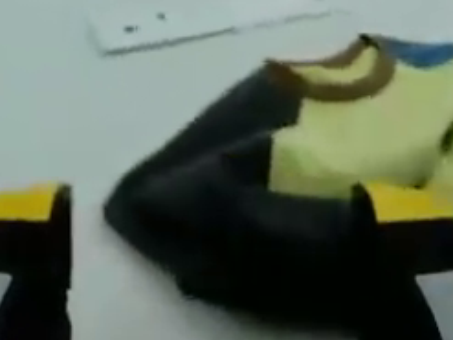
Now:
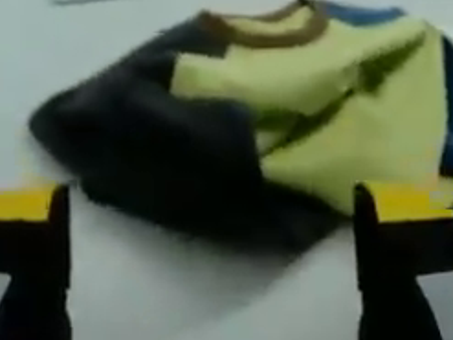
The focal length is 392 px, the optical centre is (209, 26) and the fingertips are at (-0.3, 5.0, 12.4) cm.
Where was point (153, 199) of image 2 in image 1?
[227, 282]
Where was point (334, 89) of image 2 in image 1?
[412, 149]
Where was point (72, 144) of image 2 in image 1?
[153, 235]
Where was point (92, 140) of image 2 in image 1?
[180, 235]
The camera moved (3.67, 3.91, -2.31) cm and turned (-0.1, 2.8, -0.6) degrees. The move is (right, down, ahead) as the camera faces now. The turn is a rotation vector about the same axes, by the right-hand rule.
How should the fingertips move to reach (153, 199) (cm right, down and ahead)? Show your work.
Same point in image 1: (227, 282)
Lens distortion: too large to triangulate
Depth: about 16.8 cm
Right of the camera: about -2.6 cm
Down from the camera: about 8.0 cm
From the fingertips = (right, down, depth) - fingertips = (-2.6, 8.0, 16.8) - (-0.3, 5.0, 12.4) = (-2.3, 3.0, 4.4) cm
Between the fingers? no
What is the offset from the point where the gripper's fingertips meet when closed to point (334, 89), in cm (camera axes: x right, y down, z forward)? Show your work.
Same point in image 1: (412, 149)
Lens distortion: too large to triangulate
Depth: about 20.1 cm
Right of the camera: about 6.7 cm
Down from the camera: about 3.4 cm
From the fingertips = (right, down, depth) - fingertips = (6.7, 3.4, 20.1) - (-0.3, 5.0, 12.4) = (7.0, -1.6, 7.7) cm
Between the fingers? no
